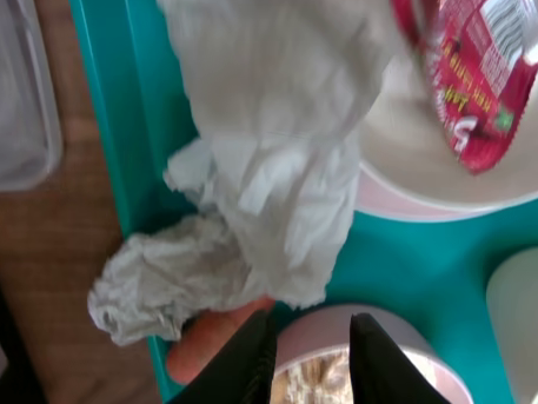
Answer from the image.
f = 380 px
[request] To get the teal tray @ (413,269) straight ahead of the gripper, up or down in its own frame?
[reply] Go down.
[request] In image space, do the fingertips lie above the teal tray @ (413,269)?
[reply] No.
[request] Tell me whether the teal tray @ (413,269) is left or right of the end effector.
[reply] Confirmed: right.
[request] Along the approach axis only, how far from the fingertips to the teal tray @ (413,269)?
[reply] 9.9 cm ahead.
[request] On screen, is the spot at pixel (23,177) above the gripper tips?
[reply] Yes.
